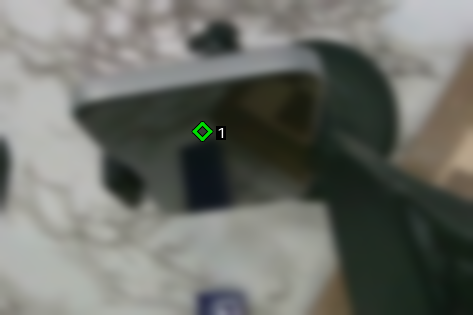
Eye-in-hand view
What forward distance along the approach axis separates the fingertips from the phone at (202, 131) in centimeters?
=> Still 2.2 centimeters.
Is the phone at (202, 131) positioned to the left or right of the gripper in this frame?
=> Right.
